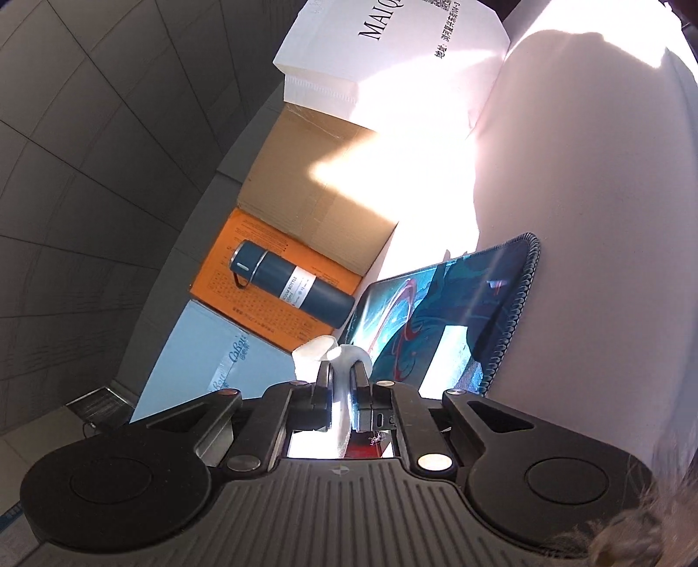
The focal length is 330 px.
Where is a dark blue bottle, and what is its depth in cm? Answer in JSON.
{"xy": [292, 284], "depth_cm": 54.1}
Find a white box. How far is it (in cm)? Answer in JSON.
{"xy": [393, 44], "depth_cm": 32.1}
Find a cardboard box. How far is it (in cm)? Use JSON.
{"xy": [323, 183], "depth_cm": 54.1}
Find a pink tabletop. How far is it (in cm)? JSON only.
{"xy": [589, 218], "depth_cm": 10.4}
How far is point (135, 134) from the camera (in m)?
2.08
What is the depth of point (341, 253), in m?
0.58
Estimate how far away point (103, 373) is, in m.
3.43
